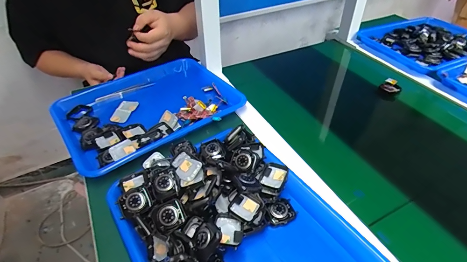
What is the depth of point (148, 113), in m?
0.582
